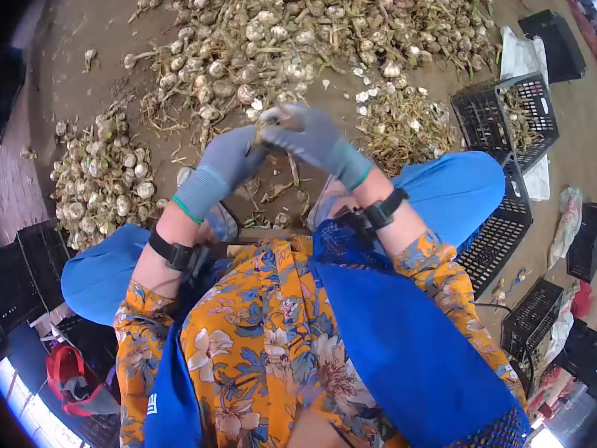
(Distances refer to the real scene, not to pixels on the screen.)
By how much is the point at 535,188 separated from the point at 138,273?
1.387 meters

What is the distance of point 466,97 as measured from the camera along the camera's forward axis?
560 mm

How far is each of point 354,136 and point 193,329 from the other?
0.635 metres

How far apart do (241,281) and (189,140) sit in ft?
1.831

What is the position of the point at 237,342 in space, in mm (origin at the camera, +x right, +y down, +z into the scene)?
(-53, 99, 176)

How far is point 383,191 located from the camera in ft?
0.997

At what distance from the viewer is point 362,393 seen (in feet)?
0.455

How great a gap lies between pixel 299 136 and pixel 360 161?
88mm

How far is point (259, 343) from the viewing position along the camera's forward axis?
0.185 meters

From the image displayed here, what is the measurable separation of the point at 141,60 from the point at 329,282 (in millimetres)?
889

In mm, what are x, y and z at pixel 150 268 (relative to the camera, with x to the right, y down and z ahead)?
(-196, 60, 265)

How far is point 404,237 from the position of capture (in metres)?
0.306

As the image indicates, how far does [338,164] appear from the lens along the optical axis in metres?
0.301

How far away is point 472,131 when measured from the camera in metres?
0.616

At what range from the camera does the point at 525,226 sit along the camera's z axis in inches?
20.96

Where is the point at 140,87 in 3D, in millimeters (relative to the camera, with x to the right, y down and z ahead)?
(-537, -439, 556)

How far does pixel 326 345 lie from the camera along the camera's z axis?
6.91 inches
